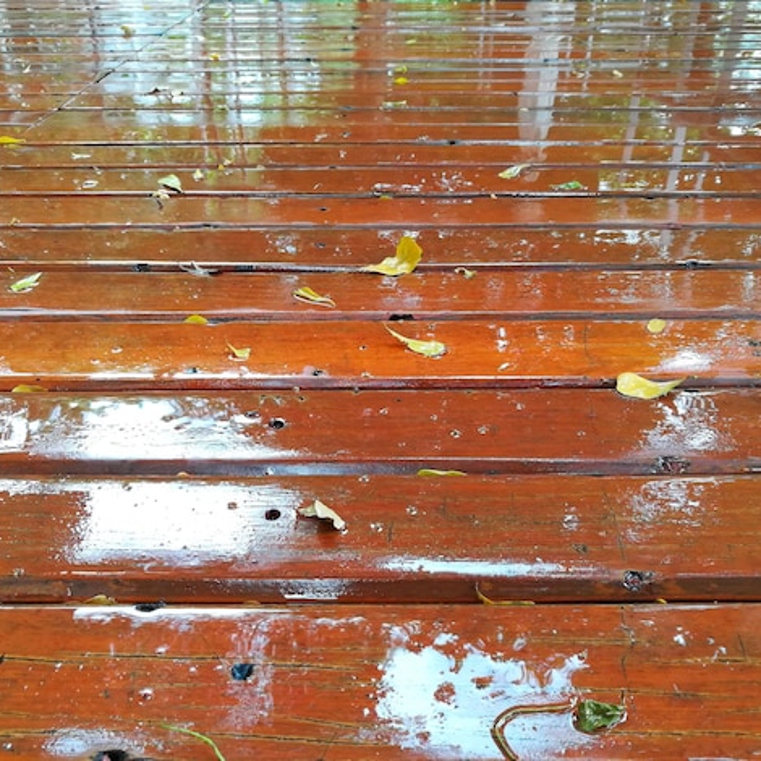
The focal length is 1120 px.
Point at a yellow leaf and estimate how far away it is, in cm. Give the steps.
Location: (645, 386)
Endpoints: (617, 384), (682, 382)
Size in pixels = √((682 − 617)² + (384 − 382)²) = 65 px
Physical size ≈ 5.3 cm
Distance from the camera = focal length × physical size ÷ size in pixels = 1120 × 5.3 ÷ 65 = 91.3 cm
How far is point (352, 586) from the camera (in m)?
0.763
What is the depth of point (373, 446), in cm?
86.3
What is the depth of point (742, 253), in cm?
111.6
